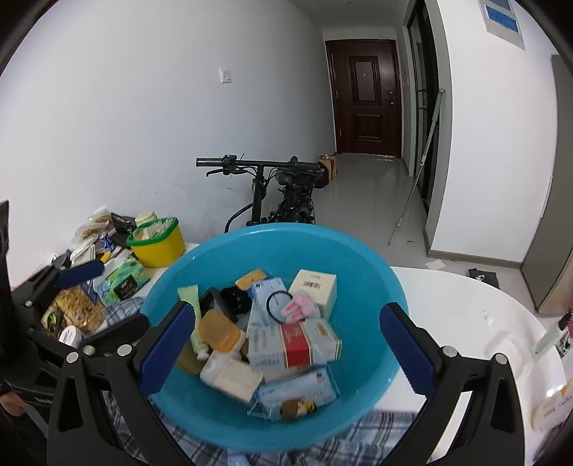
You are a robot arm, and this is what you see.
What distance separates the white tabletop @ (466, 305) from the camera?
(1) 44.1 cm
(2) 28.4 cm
2
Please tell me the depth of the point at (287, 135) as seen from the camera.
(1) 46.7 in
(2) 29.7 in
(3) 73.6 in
3
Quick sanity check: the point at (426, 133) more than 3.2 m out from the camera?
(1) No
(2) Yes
1
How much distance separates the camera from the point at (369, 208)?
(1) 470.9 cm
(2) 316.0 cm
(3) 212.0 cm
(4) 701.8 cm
3
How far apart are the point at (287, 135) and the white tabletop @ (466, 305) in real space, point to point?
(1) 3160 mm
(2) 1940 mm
2
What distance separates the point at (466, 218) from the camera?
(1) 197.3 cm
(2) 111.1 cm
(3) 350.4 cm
2
